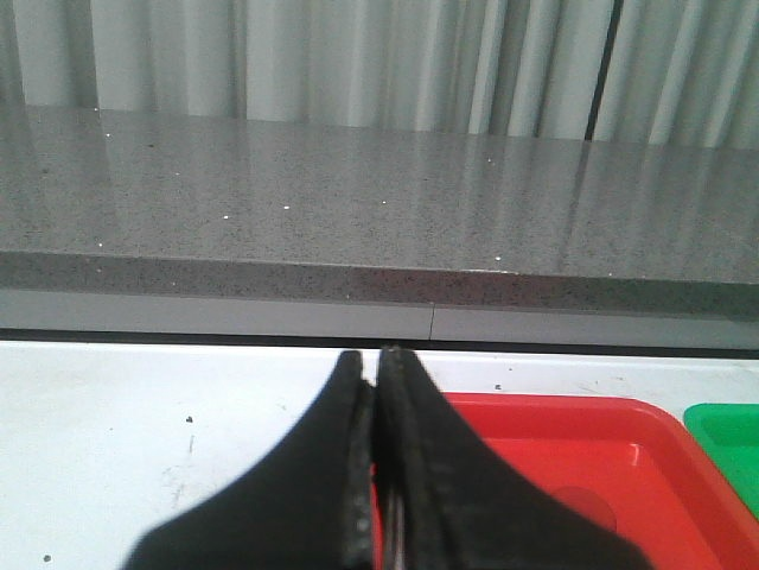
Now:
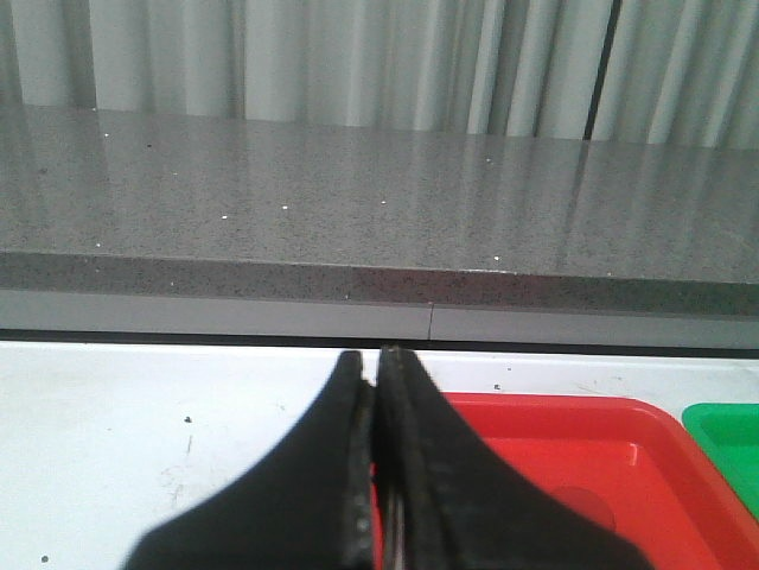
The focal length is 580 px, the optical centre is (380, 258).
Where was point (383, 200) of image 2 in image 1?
[384, 200]
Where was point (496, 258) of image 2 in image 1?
[497, 258]
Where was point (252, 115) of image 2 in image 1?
[252, 115]
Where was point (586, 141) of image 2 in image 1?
[587, 142]
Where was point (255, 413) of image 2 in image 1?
[256, 413]
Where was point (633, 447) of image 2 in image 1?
[635, 447]
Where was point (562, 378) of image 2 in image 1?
[563, 378]
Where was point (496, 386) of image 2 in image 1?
[497, 386]
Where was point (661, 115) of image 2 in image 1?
[662, 116]
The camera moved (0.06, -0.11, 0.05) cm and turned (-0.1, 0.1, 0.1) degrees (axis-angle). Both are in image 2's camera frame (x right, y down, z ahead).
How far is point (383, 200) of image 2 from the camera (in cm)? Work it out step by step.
In image 1: (384, 200)
Lens distortion: small
Without the rotation = (384, 200) rotated by (0.1, -0.1, -0.1) degrees = (383, 199)
Disparity in y = 199 - 200 = -1 px, too small to triangulate
Estimated depth ≈ 75.4 cm
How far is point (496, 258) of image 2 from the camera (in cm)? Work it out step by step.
In image 1: (497, 258)
Lens distortion: small
Without the rotation = (497, 258) rotated by (0.1, -0.1, -0.1) degrees = (496, 257)
Disparity in y = 257 - 258 = -1 px, too small to triangulate
Estimated depth ≈ 60.6 cm
